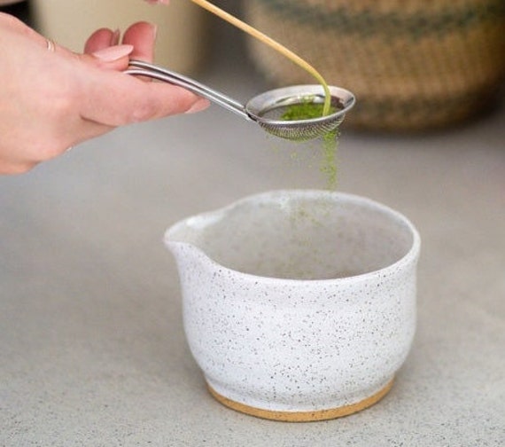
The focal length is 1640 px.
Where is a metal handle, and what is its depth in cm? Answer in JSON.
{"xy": [186, 84], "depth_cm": 84.7}
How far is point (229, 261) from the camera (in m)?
0.915
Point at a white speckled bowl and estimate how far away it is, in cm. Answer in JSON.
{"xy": [298, 301], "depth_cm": 81.7}
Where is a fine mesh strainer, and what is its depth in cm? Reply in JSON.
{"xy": [265, 103], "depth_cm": 88.8}
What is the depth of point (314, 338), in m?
0.824
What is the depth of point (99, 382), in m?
0.908
